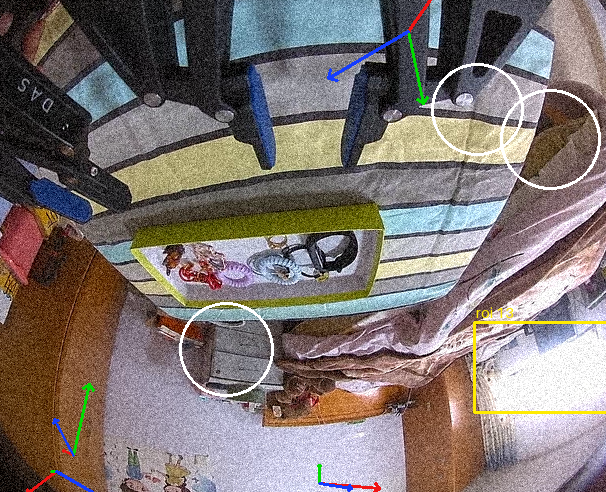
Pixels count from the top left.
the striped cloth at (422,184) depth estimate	0.213 metres
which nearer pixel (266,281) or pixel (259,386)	pixel (266,281)
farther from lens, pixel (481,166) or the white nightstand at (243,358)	the white nightstand at (243,358)
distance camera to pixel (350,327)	0.932 metres
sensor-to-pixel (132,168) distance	0.187 metres
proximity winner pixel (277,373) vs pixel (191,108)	pixel (191,108)
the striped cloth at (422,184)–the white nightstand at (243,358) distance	1.220 metres
